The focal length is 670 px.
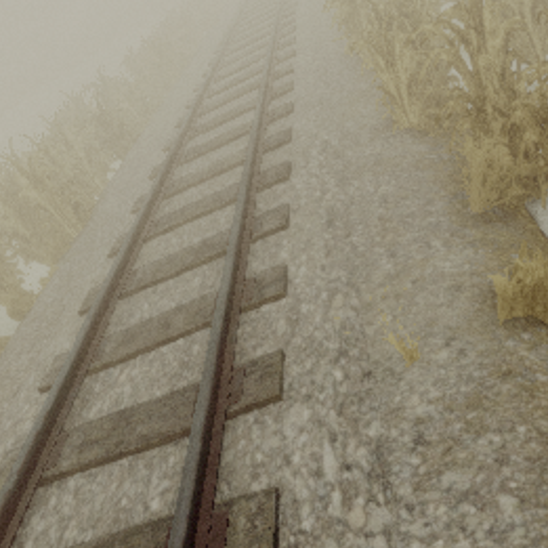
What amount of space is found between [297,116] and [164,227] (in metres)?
2.77

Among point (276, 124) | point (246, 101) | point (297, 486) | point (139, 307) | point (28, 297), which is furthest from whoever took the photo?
point (246, 101)

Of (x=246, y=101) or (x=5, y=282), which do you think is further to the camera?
(x=246, y=101)

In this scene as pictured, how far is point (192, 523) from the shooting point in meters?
3.77

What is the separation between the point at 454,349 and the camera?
14.5ft

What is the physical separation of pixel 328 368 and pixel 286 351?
16.5 inches

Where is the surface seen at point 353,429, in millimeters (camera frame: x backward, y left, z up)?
(-4159, -464, -892)

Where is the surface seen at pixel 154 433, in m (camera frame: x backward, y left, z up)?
(-4.82, 0.85, -1.08)

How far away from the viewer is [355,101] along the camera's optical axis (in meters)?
9.31

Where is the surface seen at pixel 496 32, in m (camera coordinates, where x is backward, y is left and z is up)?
(-6.97, -2.35, 2.59)

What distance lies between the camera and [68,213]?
10.5 m

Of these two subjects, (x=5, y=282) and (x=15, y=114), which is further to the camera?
(x=15, y=114)

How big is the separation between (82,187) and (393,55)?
737 centimetres

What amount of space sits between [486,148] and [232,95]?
24.8ft

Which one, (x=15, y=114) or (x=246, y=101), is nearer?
(x=246, y=101)

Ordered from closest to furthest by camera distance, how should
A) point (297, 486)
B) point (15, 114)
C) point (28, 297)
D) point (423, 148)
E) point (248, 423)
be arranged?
point (297, 486) → point (248, 423) → point (423, 148) → point (28, 297) → point (15, 114)

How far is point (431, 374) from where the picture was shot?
170 inches

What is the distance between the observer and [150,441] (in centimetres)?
476

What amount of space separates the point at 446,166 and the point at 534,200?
3.01ft

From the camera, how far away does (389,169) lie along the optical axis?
7.01 meters

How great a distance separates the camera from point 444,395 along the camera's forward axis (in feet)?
13.6

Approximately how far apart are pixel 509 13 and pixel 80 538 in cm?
775

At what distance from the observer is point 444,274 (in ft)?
16.8
